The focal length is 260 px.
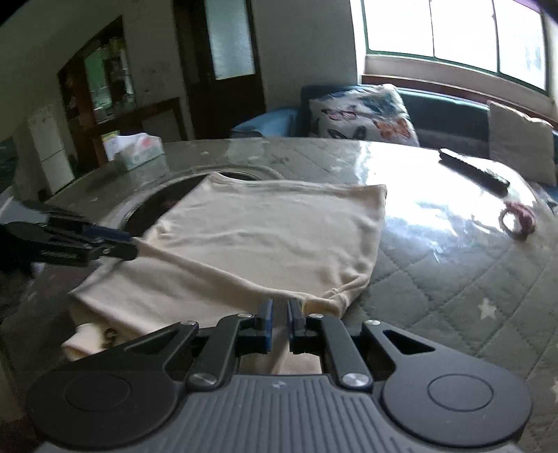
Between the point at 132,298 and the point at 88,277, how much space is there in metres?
0.09

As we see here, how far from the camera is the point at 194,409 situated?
1.67 inches

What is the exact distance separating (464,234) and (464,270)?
0.220ft

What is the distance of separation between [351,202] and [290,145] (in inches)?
11.91

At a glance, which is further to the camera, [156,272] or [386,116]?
[386,116]

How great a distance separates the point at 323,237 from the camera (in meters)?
0.26

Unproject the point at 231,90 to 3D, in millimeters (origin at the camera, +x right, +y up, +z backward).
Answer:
(-472, 1480, -2194)

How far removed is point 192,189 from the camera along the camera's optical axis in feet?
1.40

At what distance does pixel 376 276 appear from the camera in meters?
0.22

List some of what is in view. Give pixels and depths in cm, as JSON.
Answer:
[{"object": "remote", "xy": [474, 171], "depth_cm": 36.8}]

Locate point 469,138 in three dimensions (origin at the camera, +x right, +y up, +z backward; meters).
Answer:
(1.313, 0.712, -1.323)

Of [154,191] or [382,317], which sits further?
[154,191]

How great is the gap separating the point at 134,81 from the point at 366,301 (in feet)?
10.79

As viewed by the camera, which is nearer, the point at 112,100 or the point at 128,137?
the point at 128,137

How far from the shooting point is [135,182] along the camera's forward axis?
506mm

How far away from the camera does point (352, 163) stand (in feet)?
1.44

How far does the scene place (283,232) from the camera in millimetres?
279

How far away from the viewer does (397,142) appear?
1.31 meters
